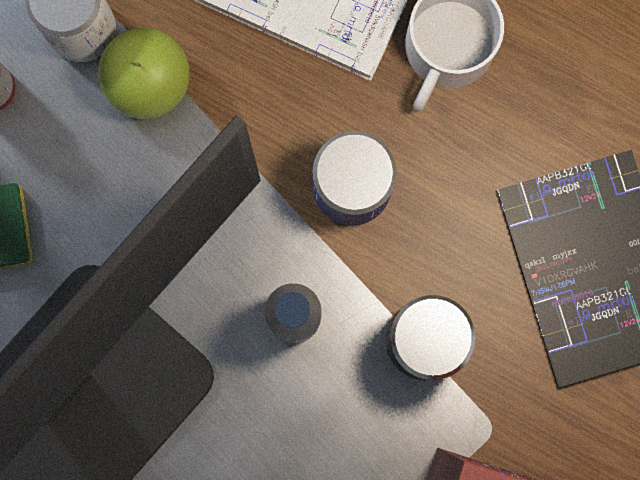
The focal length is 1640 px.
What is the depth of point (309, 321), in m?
1.416
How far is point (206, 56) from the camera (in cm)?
156.1
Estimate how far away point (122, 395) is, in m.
1.522
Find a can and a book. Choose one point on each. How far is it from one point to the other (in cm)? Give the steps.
Can: at (353, 177), depth ≈ 144.0 cm
Book: at (581, 263), depth ≈ 153.3 cm
Gap in the image plane ≈ 22.8 cm
Depth gap = 153.3 - 144.0 = 9.3 cm
Distance = sqrt(gap in the image plane^2 + depth gap^2) = sqrt(22.8^2 + 9.3^2) = 24.6 cm
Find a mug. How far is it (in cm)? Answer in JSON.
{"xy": [452, 42], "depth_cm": 155.8}
